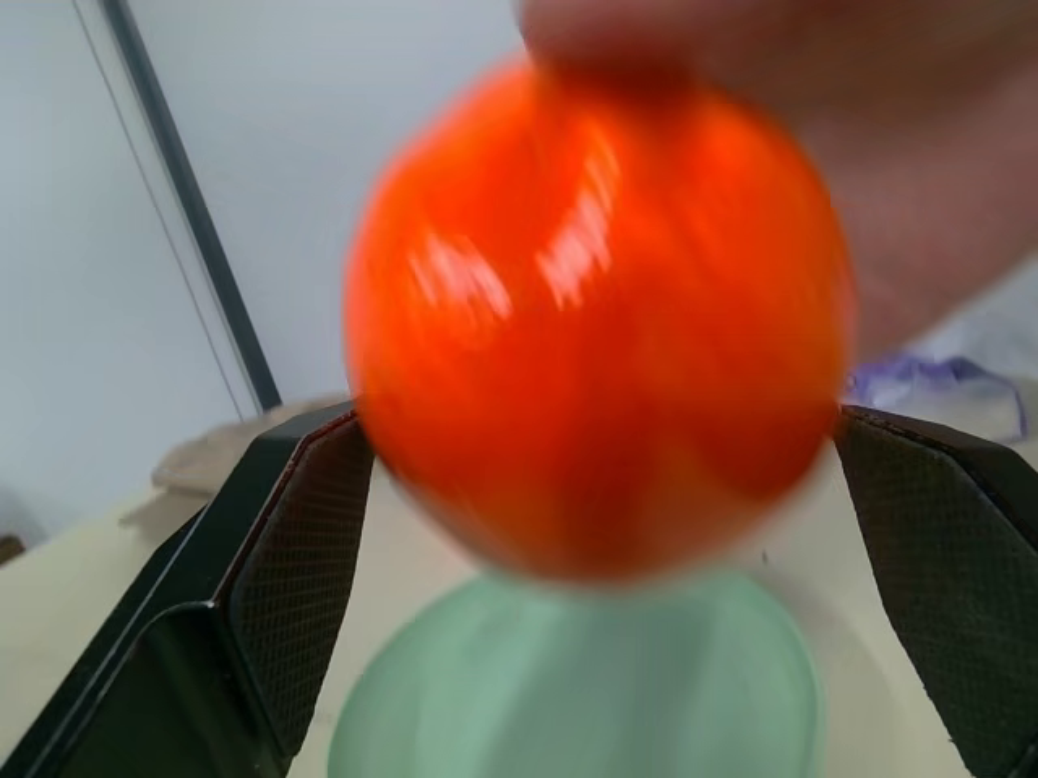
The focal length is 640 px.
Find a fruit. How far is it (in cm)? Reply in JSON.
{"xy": [600, 276], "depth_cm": 6.8}
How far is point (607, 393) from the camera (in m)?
0.070
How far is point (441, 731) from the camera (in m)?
0.275
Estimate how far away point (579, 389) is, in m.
0.069
